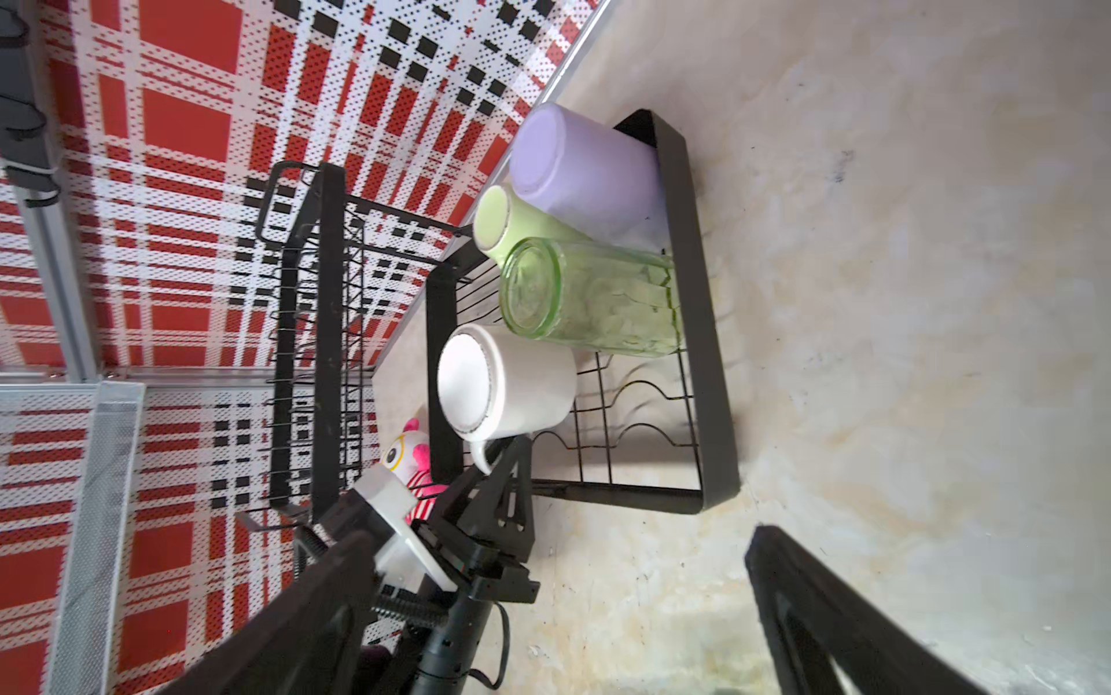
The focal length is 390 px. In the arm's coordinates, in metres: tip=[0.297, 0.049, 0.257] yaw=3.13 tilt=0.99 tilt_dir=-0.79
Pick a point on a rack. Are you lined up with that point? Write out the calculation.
Rack: pixel (710, 360)
Spot straight below the gripper: (835, 470)
Gap right in the image ≈ -0.062 m
Gap up in the image ≈ 0.070 m
Image right, in the arm's axes = (cos(yaw), sin(yaw)) = (cos(3.13), sin(3.13)) = (-1.000, 0.012)
Image up, in the arm's axes = (-sin(yaw), cos(yaw)) = (-0.012, -1.000)
Move = gap right · image right + gap up · image up = -0.062 · (-1.000, 0.012) + 0.070 · (-0.012, -1.000) = (0.061, -0.071) m
Goal = tip + move = (0.297, 0.049) + (0.061, -0.071) = (0.358, -0.022) m
Length of the move = √(0.061² + (-0.071)²) = 0.094 m
Lined up (within 0.02 m)? 0.094 ≥ 0.02, so no
